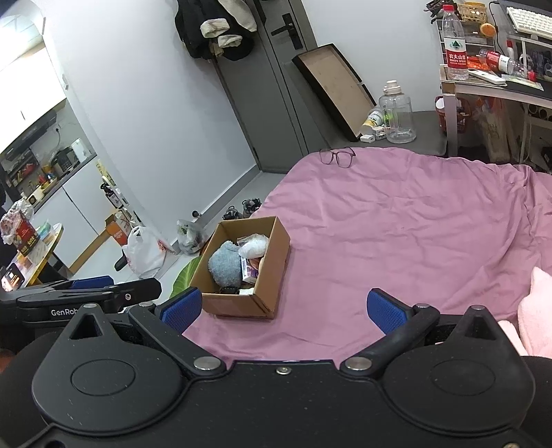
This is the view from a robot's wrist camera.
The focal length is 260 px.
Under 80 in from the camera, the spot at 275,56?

Yes

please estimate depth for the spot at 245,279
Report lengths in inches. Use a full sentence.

The spot at 245,279 sits 20.8 in from the camera.

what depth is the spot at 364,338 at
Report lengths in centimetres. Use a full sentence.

The spot at 364,338 sits 38.0 cm from the camera.

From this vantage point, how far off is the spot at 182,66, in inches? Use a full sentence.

Seen from the camera, the spot at 182,66 lies at a depth of 52.3 in.

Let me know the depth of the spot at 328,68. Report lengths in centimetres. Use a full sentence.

The spot at 328,68 sits 98.3 cm from the camera.

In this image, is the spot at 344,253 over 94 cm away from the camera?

No

